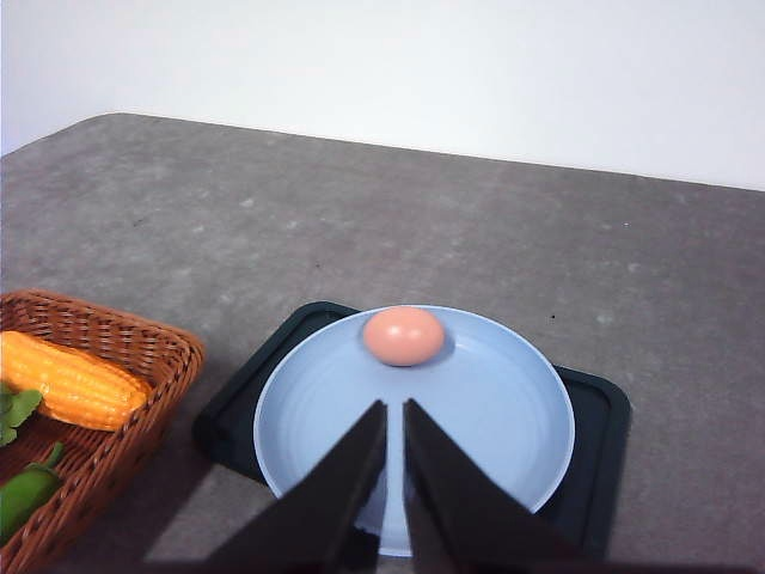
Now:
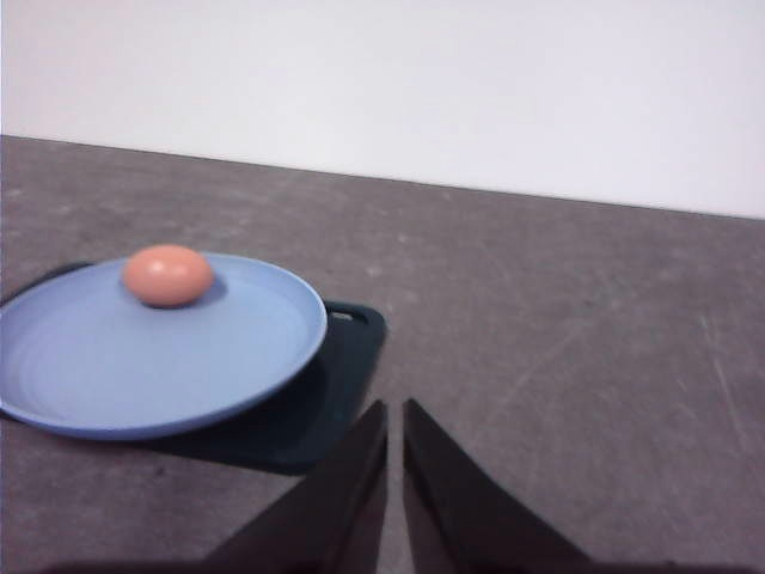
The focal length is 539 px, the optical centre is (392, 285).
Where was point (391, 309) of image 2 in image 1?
[632, 379]
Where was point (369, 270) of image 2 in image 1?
[600, 318]
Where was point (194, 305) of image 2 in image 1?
[427, 365]
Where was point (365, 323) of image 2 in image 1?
[607, 405]
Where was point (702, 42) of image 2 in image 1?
out of view
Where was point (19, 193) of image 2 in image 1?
[252, 202]
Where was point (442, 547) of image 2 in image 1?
on the gripper
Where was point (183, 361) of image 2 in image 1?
hidden
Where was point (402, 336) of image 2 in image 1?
[649, 422]
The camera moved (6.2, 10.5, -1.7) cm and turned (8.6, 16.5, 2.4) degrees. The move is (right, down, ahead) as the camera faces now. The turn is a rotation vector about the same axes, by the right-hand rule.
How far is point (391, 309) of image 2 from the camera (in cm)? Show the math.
In image 1: (632, 379)
Lens distortion: small
Without the rotation = (632, 379) rotated by (-8.6, -16.5, -2.4) degrees = (473, 448)
Disparity in y = 448 - 309 = 139 px
Pixels from centre = 448 - 285 = 163 px
Depth = (focal length * move down - pixels from centre * move ahead) / disparity = (539 * 10.5 - 163 * (-1.7)) / 139 = (5659.5 - (-277.1)) / 139 = 5936.6 / 139 = 42.7 cm
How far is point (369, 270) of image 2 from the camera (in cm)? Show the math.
In image 1: (600, 318)
Lens distortion: small
Without the rotation = (600, 318) rotated by (-8.6, -16.5, -2.4) degrees = (440, 391)
Disparity in y = 391 - 270 = 121 px
Pixels from centre = 391 - 285 = 106 px
Depth = (focal length * move down - pixels from centre * move ahead) / disparity = (539 * 10.5 - 106 * (-1.7)) / 121 = (5659.5 - (-180.2)) / 121 = 5839.7 / 121 = 48.3 cm
